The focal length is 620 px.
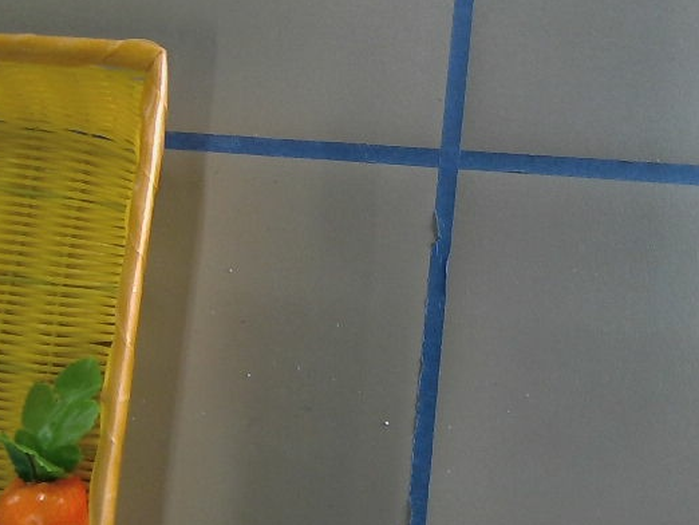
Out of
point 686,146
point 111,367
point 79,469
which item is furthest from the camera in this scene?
point 79,469

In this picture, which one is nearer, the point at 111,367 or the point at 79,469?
the point at 111,367

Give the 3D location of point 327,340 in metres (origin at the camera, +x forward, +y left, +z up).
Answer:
(0.334, 0.012, -0.042)

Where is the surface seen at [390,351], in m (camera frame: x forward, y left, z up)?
(0.329, -0.022, -0.047)

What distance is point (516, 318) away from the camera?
319 mm

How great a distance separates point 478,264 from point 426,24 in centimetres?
13.2

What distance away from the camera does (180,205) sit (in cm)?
34.7

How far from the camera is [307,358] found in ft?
1.10

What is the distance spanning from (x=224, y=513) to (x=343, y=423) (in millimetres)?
81

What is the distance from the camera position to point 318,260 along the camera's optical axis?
0.34 metres

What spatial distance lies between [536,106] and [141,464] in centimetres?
28.7

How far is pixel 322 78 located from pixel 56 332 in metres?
0.20

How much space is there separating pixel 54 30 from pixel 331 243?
208 mm

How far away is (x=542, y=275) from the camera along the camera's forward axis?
31.7cm

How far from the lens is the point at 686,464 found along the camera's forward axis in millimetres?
305

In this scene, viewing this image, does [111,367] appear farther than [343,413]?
No

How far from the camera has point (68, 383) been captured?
33.4cm

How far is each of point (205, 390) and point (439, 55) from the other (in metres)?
0.22

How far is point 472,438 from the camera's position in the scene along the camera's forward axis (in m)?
0.32

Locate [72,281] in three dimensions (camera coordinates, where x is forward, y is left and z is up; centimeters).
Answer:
(34.8, 15.2, -1.1)

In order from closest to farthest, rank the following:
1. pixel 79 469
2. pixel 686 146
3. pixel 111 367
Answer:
pixel 111 367
pixel 686 146
pixel 79 469

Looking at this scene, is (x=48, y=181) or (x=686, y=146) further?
(x=48, y=181)

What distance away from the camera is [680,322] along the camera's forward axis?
307 mm
